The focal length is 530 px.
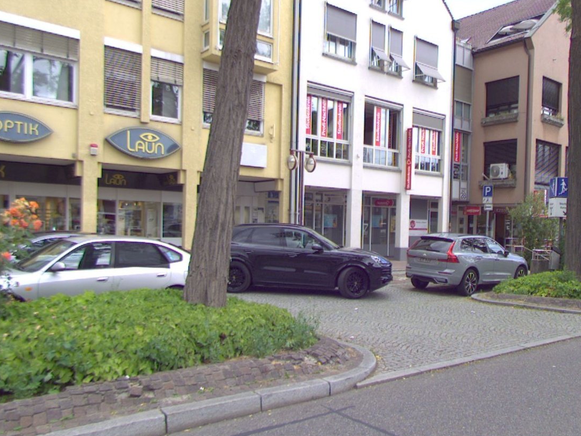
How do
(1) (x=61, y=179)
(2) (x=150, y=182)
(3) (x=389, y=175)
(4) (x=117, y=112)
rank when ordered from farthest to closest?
(3) (x=389, y=175) > (2) (x=150, y=182) > (1) (x=61, y=179) > (4) (x=117, y=112)

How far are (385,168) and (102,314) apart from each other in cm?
1969

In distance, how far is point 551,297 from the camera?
11316mm

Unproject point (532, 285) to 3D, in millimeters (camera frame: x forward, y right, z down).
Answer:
(12332, 5911, 1592)

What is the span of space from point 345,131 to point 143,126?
9338mm

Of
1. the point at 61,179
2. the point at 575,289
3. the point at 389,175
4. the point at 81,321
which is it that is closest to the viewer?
the point at 81,321

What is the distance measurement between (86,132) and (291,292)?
816cm

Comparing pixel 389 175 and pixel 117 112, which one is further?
pixel 389 175

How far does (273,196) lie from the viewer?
23586mm

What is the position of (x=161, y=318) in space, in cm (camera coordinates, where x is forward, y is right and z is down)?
(553, -129, 99)

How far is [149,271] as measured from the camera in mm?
9258

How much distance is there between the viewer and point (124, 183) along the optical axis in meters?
19.6

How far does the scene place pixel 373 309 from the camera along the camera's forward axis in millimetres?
10853

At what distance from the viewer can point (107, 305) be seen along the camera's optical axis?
594cm

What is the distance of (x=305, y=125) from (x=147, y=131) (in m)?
6.42

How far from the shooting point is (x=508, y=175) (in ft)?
91.1

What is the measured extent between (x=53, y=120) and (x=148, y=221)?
5.61m

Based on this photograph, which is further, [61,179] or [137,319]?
[61,179]

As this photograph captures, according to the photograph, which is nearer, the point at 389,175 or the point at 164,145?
the point at 164,145

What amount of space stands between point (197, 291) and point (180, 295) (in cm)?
31

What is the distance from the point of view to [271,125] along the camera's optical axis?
20425 mm

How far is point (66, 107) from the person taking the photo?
1640 centimetres

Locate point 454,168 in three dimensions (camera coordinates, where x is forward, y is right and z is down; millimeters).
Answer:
(28613, 9102, -2667)
